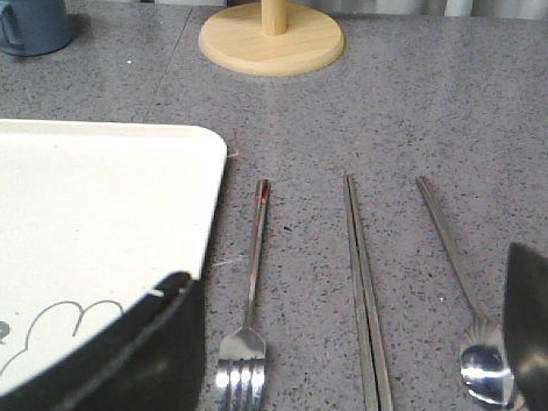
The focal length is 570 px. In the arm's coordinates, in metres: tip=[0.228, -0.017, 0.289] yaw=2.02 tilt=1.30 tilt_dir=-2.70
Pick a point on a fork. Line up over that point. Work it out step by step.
Fork: pixel (240, 375)
Spot straight below the gripper: below the picture
Offset right in the picture ≈ -0.058 m
Offset up in the picture ≈ 0.094 m
Picture right, in the arm's axes = (cos(yaw), sin(yaw)) = (cos(2.02), sin(2.02)) = (-0.434, 0.901)
Picture up, in the arm's axes = (-sin(yaw), cos(yaw)) = (-0.901, -0.434)
Move = offset right × picture right + offset up × picture up = -0.058 × (-0.434, 0.901) + 0.094 × (-0.901, -0.434) = (-0.060, -0.093) m
Goal = tip + move = (0.228, -0.017) + (-0.060, -0.093) = (0.168, -0.110) m
Length of the move = √((-0.060)² + (-0.093)²) = 0.111 m
Lined up already (within 0.02 m)? 0.111 ≥ 0.02, so no
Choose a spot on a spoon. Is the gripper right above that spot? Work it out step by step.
Spoon: pixel (488, 377)
Spot straight below the gripper: below the picture
Offset right in the picture ≈ 0.071 m
Offset up in the picture ≈ 0.100 m
Picture right, in the arm's axes = (cos(yaw), sin(yaw)) = (cos(2.02), sin(2.02)) = (-0.434, 0.901)
Picture up, in the arm's axes = (-sin(yaw), cos(yaw)) = (-0.901, -0.434)
Move = offset right × picture right + offset up × picture up = 0.071 × (-0.434, 0.901) + 0.100 × (-0.901, -0.434) = (-0.121, 0.021) m
Goal = tip + move = (0.228, -0.017) + (-0.121, 0.021) = (0.107, 0.004) m
Length of the move = √((-0.121)² + 0.021²) = 0.123 m
Lined up (within 0.02 m)? 0.123 ≥ 0.02, so no
